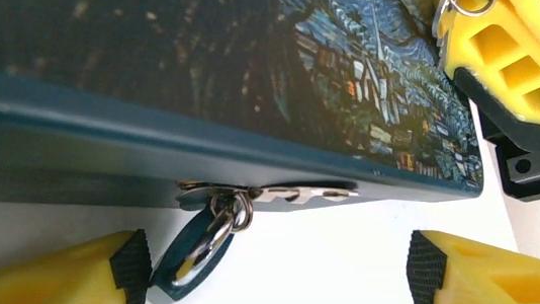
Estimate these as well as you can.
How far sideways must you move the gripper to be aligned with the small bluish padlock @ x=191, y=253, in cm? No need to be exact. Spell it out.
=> Left two centimetres
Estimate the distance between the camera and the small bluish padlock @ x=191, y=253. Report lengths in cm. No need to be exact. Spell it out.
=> Nine centimetres
